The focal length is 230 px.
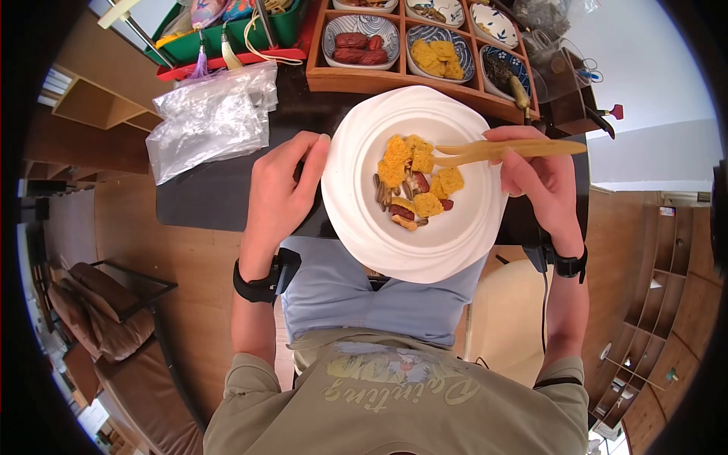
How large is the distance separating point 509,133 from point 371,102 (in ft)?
0.47

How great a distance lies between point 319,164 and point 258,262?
0.13 metres

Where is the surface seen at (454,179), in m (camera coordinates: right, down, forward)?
(0.098, -0.051, 0.272)

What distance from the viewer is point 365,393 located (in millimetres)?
238

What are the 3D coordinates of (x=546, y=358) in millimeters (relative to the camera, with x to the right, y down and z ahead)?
(284, 228, 256)

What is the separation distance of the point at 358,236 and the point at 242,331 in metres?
0.23

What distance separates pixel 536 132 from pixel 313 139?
21.4cm

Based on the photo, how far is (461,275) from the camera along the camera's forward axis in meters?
0.45

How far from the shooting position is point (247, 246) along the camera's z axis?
0.23 metres

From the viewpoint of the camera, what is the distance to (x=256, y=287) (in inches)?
9.97

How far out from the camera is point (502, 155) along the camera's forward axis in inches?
7.31

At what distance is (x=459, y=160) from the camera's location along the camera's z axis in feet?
0.78

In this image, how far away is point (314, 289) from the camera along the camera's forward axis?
46.1cm

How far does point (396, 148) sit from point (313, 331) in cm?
38.2

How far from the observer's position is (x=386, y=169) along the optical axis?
26.0 centimetres

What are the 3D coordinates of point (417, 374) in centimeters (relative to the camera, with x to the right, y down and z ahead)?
(5.9, 20.8, 26.3)

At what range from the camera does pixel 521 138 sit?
0.17m

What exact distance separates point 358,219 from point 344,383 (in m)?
0.21

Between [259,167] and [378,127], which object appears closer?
[259,167]
